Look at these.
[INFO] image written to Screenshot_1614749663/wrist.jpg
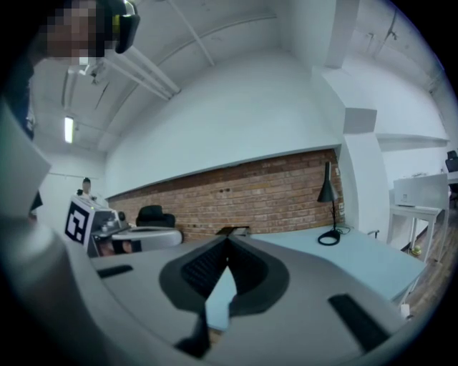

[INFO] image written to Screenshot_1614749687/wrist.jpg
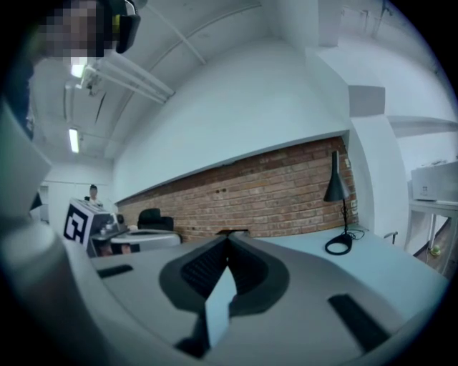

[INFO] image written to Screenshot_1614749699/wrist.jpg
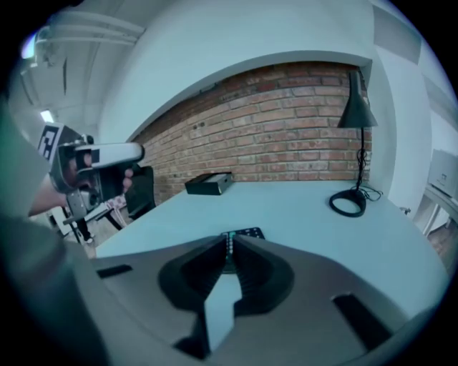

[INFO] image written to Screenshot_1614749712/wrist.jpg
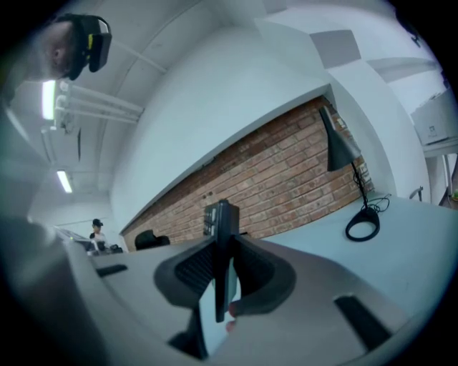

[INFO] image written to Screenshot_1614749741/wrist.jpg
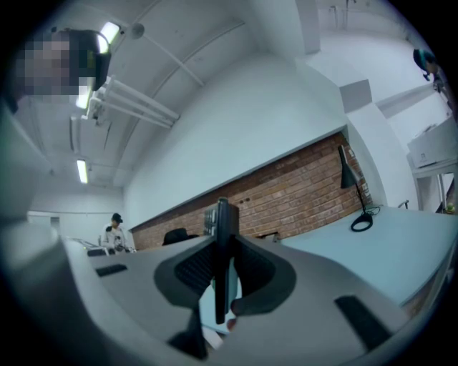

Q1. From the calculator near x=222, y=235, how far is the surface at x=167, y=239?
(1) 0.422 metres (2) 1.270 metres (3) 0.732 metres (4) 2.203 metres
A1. (2)

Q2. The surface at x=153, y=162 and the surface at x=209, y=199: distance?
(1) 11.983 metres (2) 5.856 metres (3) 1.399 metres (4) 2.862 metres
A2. (3)

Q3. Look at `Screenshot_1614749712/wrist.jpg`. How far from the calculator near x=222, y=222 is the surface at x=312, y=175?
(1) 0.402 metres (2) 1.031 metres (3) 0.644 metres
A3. (3)

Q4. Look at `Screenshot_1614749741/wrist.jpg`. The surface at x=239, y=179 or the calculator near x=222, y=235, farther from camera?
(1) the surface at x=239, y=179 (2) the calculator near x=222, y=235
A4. (1)

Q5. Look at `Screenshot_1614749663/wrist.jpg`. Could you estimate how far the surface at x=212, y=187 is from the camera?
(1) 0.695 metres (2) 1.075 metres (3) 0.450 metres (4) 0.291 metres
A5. (2)

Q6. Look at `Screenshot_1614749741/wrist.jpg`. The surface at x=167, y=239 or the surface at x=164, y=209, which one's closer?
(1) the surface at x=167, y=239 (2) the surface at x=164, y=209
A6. (1)

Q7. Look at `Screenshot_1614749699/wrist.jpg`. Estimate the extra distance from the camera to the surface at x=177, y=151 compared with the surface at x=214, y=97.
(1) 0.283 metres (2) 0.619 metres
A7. (1)

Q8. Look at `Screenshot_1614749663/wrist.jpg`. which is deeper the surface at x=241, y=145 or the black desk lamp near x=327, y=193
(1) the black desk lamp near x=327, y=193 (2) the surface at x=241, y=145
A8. (2)

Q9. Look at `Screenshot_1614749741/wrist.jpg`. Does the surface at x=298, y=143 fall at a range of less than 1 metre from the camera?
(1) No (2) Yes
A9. (2)

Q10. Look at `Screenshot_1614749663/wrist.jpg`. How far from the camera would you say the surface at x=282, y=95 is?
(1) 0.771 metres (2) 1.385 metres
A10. (1)

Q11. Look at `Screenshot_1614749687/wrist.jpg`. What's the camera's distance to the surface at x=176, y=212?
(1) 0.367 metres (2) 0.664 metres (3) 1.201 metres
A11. (3)

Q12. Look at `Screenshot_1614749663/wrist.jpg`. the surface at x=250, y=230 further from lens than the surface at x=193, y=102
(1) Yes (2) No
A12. (2)

